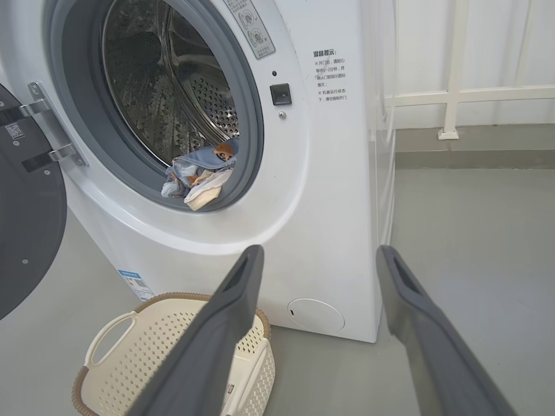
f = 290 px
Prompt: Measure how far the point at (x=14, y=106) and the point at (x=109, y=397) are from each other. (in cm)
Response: 44.7

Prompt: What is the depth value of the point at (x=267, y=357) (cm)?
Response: 41.2

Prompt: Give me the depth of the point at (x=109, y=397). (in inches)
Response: 18.1

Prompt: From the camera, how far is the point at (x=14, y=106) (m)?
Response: 0.410

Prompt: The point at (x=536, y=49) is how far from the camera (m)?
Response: 0.710

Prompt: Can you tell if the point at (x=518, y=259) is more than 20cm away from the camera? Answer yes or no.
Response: Yes.

